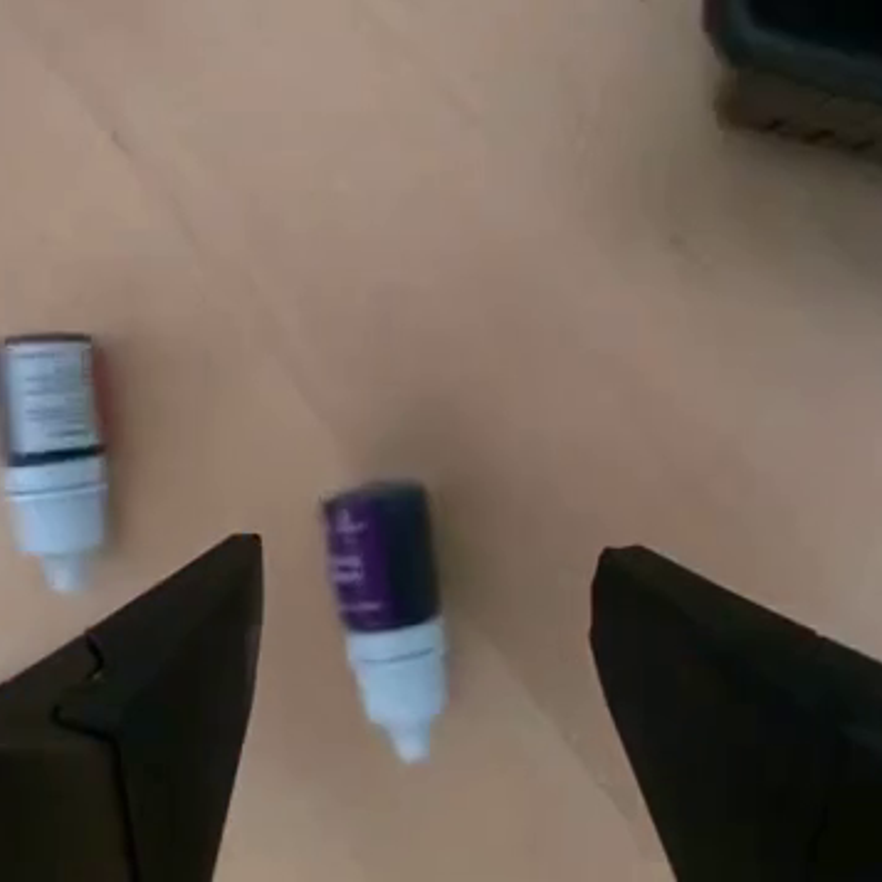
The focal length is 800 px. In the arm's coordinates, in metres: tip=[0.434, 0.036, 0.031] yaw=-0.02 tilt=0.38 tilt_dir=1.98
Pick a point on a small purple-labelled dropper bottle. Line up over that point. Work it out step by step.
Small purple-labelled dropper bottle: at (384, 594)
Going straight down, the gripper lands at: (449, 526)
Gap right in the picture ≈ -0.010 m
Gap up in the picture ≈ -0.010 m
Picture right, in the arm's axes = (cos(yaw), sin(yaw)) = (cos(-0.02), sin(-0.02)) = (1.000, -0.020)
Picture up, in the arm's axes = (-sin(yaw), cos(yaw)) = (0.020, 1.000)
Move = gap right × picture right + gap up × picture up = -0.010 × (1.000, -0.020) + (-0.010) × (0.020, 1.000) = (-0.010, -0.010) m
Goal = tip + move = (0.434, 0.036) + (-0.010, -0.010) = (0.424, 0.026) m
Length of the move = √((-0.010)² + (-0.010)²) = 0.014 m
Already lined up (within 0.02 m)? 0.014 < 0.02, so yes
